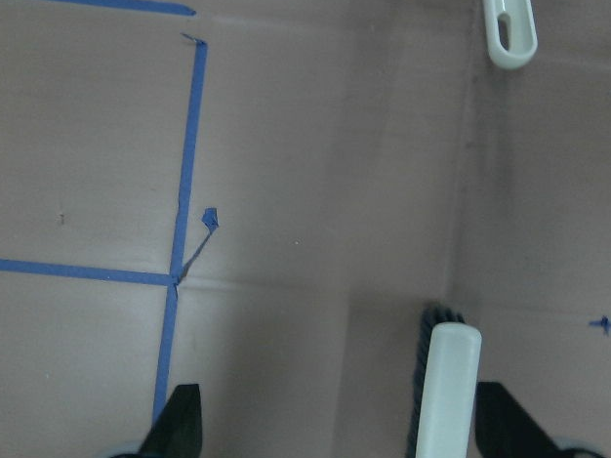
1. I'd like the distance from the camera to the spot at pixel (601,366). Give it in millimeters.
409 mm.
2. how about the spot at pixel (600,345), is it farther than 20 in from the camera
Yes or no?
No.
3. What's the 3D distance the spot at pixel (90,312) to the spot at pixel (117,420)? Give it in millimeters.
98 mm.
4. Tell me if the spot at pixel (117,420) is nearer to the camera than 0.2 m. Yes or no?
No.
